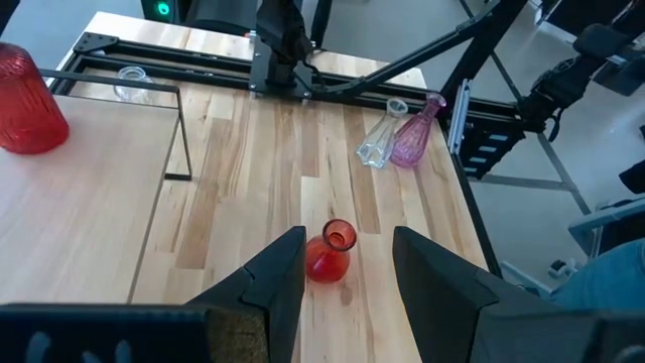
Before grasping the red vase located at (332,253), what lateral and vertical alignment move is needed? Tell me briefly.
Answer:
Roughly 0.002 metres to the left and 0.170 metres down.
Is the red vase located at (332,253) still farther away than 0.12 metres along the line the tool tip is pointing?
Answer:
yes
